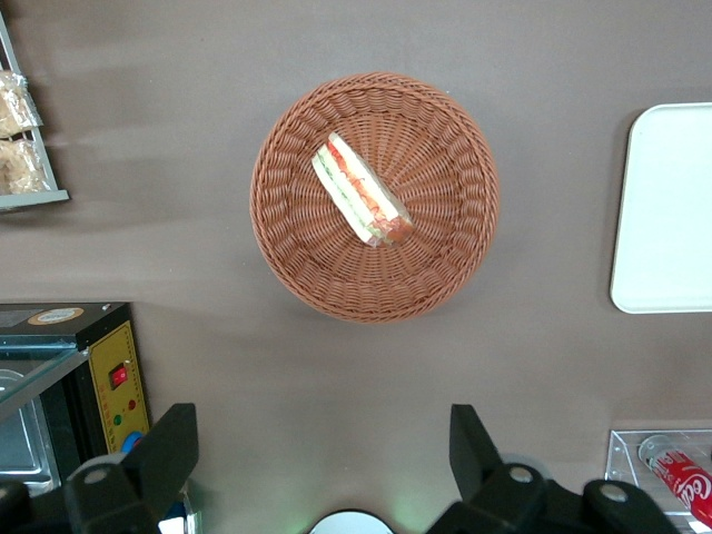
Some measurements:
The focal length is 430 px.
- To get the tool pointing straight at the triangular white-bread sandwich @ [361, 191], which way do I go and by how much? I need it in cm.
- right 2 cm and up 9 cm
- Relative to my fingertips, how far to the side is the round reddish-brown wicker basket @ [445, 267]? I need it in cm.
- right 12 cm
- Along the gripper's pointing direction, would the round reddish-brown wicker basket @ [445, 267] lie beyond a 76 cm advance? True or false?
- false
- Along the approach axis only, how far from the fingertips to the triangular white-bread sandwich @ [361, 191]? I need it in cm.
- approx. 32 cm
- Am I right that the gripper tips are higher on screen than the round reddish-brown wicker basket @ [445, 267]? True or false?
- false
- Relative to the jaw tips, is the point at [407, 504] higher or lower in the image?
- lower
